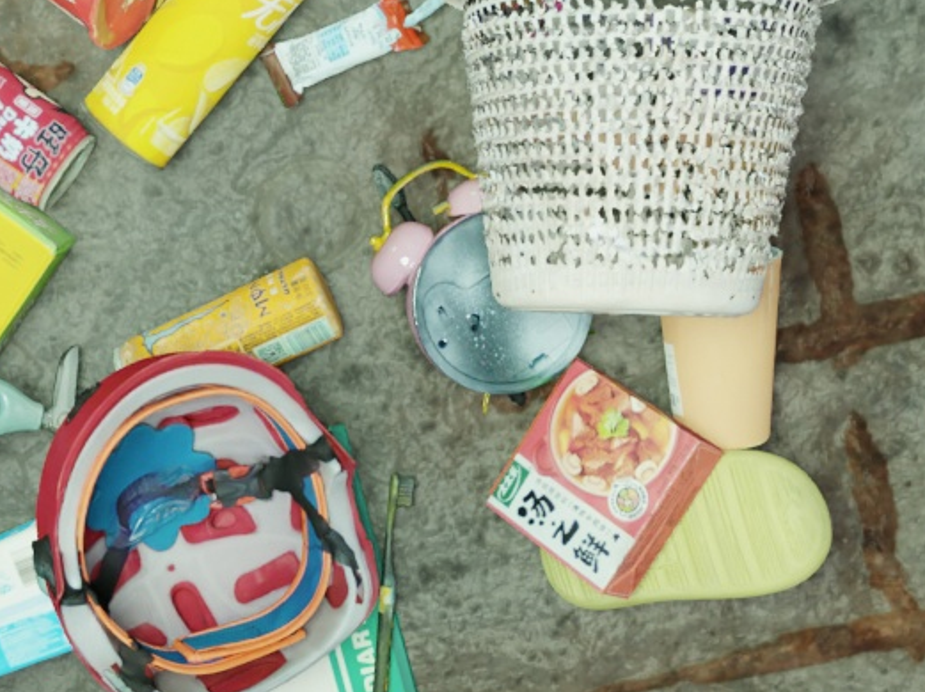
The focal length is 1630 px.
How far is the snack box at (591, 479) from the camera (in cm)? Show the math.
Edge pixels: (647, 401), (548, 555)
Actual size ≈ 11.6 cm
Size in the image = √((647 - 548)² + (555 - 401)²) = 183 px
Depth = focal length · actual size / size in the image = 1630 · 11.6 / 183 = 103.3 cm
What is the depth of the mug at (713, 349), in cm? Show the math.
Edge pixels: (769, 261), (758, 447)
Actual size ≈ 11.9 cm
Size in the image = √((769 - 758)² + (447 - 261)²) = 186 px
Depth = focal length · actual size / size in the image = 1630 · 11.9 / 186 = 104.3 cm
